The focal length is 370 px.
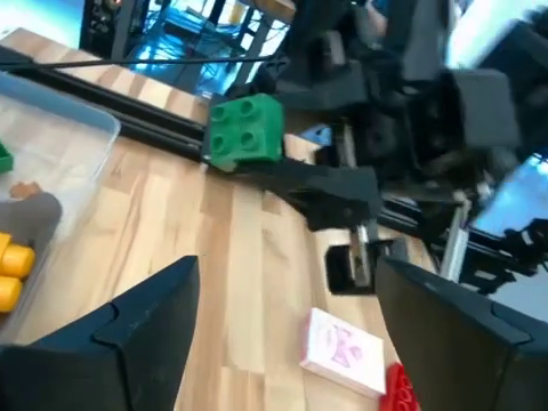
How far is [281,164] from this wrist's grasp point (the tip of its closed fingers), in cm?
9.7

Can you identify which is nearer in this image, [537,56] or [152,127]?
[537,56]

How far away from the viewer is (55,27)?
7.269 ft

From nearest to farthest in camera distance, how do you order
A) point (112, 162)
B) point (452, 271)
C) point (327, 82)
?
point (327, 82) → point (112, 162) → point (452, 271)

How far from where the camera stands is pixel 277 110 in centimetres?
19.8

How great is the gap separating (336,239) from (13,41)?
1.883 feet

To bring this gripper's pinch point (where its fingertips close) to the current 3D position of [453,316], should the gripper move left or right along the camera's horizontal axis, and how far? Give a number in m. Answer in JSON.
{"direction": "right", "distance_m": 0.029}

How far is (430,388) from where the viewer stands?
8.2 cm

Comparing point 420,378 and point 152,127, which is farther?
point 152,127

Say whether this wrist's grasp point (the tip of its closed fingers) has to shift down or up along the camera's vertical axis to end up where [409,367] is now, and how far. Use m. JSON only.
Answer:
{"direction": "down", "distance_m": 0.019}

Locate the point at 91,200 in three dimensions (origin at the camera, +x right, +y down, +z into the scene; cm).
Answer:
(-20.6, -0.6, 40.9)

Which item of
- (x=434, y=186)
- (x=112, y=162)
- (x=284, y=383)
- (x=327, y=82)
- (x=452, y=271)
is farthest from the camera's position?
(x=452, y=271)

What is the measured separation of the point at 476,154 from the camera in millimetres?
193

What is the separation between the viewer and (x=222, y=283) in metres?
0.412

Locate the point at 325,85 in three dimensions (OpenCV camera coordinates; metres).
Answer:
(0.030, -0.071, 0.219)

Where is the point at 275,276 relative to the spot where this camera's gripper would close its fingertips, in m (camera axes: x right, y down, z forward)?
(-0.004, 0.067, 0.345)

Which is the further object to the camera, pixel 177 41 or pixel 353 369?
pixel 177 41

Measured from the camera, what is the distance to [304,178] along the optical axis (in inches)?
7.91

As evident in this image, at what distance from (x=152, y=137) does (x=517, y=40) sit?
1.397 feet

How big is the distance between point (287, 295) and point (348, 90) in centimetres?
28.7

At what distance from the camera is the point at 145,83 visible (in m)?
0.626

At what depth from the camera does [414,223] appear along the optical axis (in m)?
0.668

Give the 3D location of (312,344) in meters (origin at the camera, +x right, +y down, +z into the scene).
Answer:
(0.040, 0.145, 0.386)

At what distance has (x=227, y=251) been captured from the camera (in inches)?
17.63

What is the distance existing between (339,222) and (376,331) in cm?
29.5

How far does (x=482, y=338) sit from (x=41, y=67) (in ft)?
1.976

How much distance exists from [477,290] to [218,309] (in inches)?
23.43
